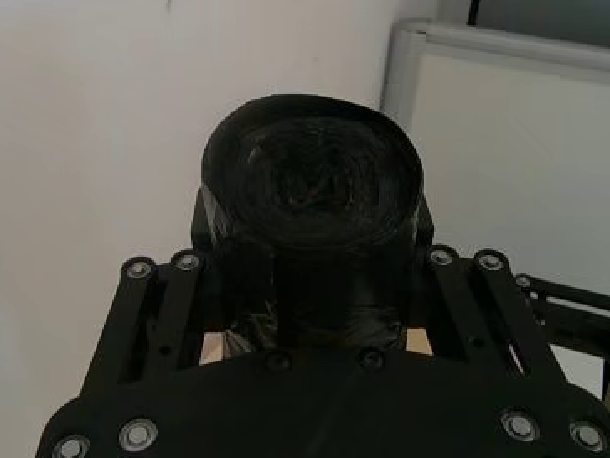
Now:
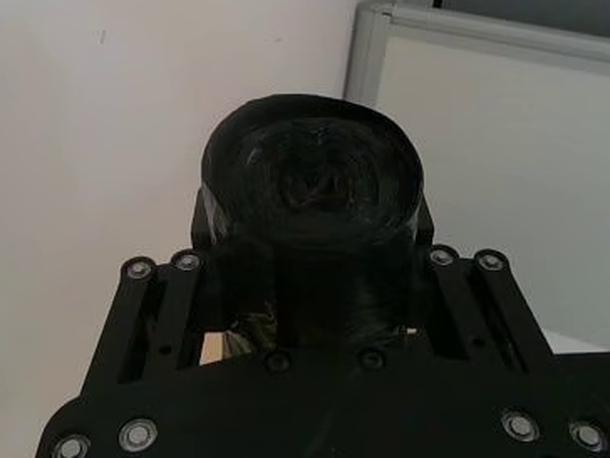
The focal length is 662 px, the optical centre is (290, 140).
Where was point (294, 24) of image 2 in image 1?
[331, 43]
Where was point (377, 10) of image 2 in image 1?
[412, 29]
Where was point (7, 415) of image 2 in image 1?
hidden
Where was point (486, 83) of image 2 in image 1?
[520, 98]
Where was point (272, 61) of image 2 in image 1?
[311, 78]
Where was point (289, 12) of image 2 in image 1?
[326, 32]
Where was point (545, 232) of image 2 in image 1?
[581, 246]
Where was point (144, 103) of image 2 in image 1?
[195, 117]
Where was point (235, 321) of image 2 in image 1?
on the gripper
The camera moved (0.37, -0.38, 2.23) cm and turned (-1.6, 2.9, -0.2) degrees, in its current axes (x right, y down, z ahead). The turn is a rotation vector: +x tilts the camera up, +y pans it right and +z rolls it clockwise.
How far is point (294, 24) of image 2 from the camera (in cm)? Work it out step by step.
Same point in image 1: (331, 43)
Lens distortion: small
With the camera's turn undone = (331, 43) rotated by (1.6, -2.9, 0.2) degrees = (298, 24)
Disparity in x = 298 - 294 = 4 px, too small to triangulate
Depth ≈ 54.7 cm
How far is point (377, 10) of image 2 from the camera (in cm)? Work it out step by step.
Same point in image 1: (412, 29)
Lens distortion: small
With the camera's turn undone = (412, 29) rotated by (1.6, -2.9, 0.2) degrees = (379, 11)
Disparity in x = 379 - 377 = 2 px, too small to triangulate
Depth ≈ 70.1 cm
